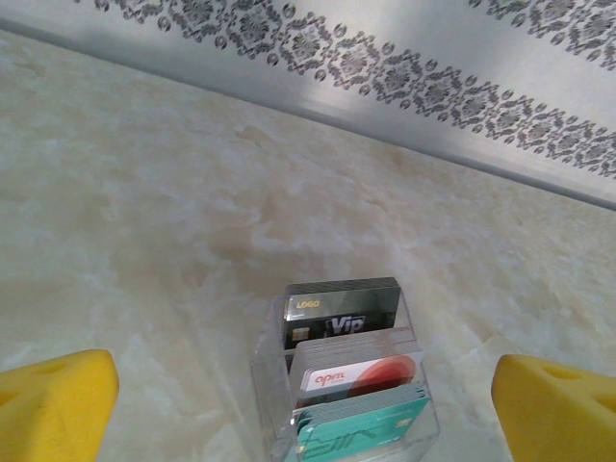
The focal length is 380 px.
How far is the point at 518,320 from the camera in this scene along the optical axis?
15.72 inches

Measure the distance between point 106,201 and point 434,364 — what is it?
0.308 meters

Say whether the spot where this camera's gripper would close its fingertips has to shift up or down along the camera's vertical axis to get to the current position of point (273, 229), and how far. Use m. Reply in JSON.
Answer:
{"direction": "up", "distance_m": 0.038}

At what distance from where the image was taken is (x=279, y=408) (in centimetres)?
23.2

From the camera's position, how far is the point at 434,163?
51.3 centimetres

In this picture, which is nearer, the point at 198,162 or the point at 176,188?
the point at 176,188

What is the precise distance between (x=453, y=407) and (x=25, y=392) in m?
0.322

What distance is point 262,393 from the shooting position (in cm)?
25.4

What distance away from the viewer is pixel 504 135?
0.537 m

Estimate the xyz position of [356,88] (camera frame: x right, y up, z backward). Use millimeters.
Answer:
(68, 180, -465)

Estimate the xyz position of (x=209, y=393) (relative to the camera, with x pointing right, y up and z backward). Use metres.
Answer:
(-0.062, -0.106, -0.251)

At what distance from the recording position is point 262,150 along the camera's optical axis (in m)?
0.403

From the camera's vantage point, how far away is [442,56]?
43.7cm

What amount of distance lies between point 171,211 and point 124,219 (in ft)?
0.124

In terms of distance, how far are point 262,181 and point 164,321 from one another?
17.0cm

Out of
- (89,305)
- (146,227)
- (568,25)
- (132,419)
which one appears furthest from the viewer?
(568,25)

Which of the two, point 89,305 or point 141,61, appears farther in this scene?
point 141,61

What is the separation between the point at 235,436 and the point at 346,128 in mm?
385

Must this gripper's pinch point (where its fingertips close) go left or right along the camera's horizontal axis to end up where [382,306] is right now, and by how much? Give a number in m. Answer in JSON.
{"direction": "right", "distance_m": 0.055}

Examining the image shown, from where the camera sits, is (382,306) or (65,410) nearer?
(65,410)

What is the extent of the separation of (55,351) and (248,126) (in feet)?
0.926

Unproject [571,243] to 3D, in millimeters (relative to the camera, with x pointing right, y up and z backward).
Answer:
(380, -12, -528)

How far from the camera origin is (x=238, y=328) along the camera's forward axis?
0.930ft

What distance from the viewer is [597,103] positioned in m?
0.500

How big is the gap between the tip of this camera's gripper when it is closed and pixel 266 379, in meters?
0.171

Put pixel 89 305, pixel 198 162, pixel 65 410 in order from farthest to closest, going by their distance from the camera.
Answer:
pixel 198 162, pixel 89 305, pixel 65 410

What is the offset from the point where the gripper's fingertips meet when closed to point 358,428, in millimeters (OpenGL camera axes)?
(34, -85, -136)
